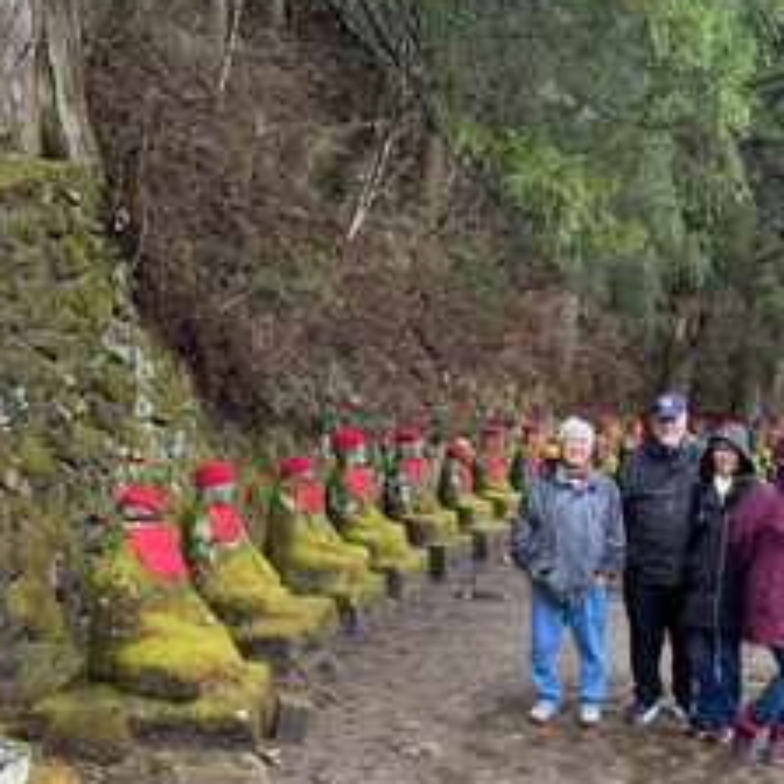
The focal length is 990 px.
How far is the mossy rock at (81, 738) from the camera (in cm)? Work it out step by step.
Endpoints: (42, 736), (131, 741)
Real size ≈ 36.7 cm
Apparent size = √((131 − 42)² + (741 − 736)²) = 89 px
Depth = focal length × real size ÷ apparent size = 990 × 36.7 ÷ 89 = 408.2 cm
